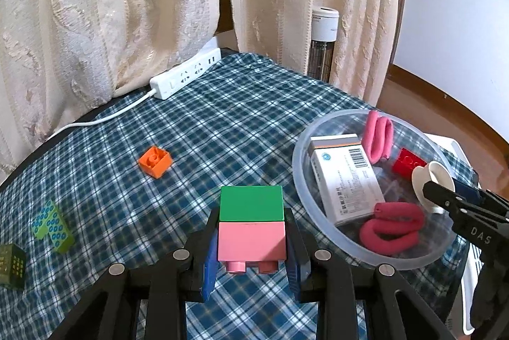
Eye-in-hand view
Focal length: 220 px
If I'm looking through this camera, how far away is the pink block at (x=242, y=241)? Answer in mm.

95

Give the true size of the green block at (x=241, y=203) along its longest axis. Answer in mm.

31

